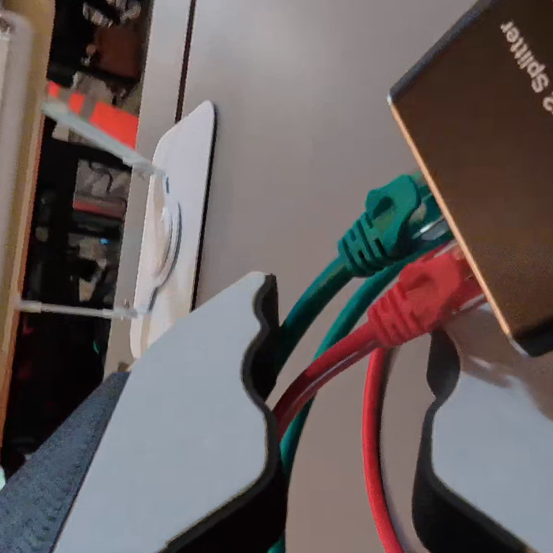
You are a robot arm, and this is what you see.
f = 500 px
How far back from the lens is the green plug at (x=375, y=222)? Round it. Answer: 10 centimetres from the camera.
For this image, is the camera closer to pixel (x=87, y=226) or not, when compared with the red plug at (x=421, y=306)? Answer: no
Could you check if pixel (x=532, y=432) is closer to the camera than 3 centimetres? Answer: no
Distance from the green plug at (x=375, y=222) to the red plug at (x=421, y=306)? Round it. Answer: Roughly 2 centimetres in a straight line.
